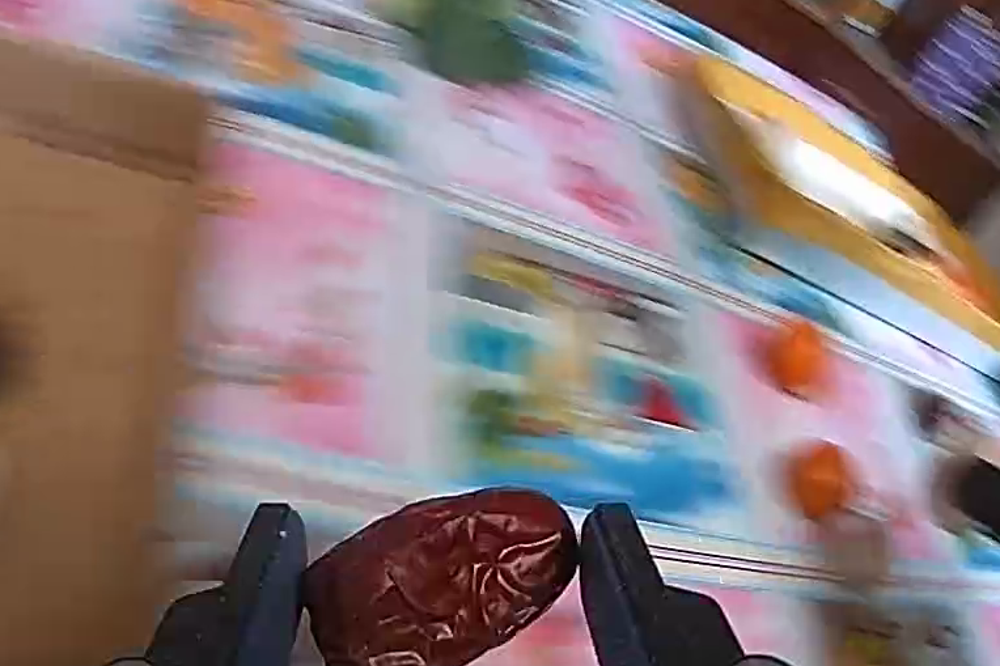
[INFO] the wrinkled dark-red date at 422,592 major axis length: 1.7 inches
